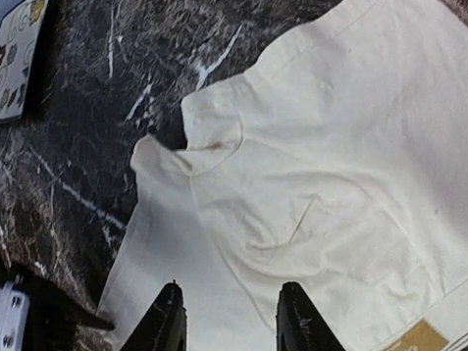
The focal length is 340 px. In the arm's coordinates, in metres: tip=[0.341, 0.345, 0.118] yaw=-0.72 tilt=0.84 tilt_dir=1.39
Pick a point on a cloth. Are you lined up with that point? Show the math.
Cloth: at (370, 169)
Spot straight below the gripper: (321, 266)
Error right in the picture ≈ 0.031 m
Error up in the picture ≈ 0.055 m
Picture right, in the arm's axes = (cos(yaw), sin(yaw)) = (cos(-0.72), sin(-0.72)) = (0.752, -0.659)
Picture up, in the arm's axes = (-sin(yaw), cos(yaw)) = (0.659, 0.752)
Move = error right × picture right + error up × picture up = 0.031 × (0.752, -0.659) + 0.055 × (0.659, 0.752) = (0.060, 0.021) m
Goal = tip + move = (0.341, 0.345) + (0.060, 0.021) = (0.401, 0.366) m
Length of the move = √(0.060² + 0.021²) = 0.064 m
Lined up (within 0.02 m)? 0.064 ≥ 0.02, so no
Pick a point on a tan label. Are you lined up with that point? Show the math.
Tan label: at (422, 340)
Spot straight below the gripper: (321, 266)
Error right in the picture ≈ 0.060 m
Error up in the picture ≈ -0.047 m
Picture right, in the arm's axes = (cos(yaw), sin(yaw)) = (cos(-0.72), sin(-0.72)) = (0.752, -0.659)
Picture up, in the arm's axes = (-sin(yaw), cos(yaw)) = (0.659, 0.752)
Move = error right × picture right + error up × picture up = 0.060 × (0.752, -0.659) + (-0.047) × (0.659, 0.752) = (0.014, -0.075) m
Goal = tip + move = (0.341, 0.345) + (0.014, -0.075) = (0.355, 0.270) m
Length of the move = √(0.014² + (-0.075)²) = 0.076 m
Lined up (within 0.02 m)? 0.076 ≥ 0.02, so no
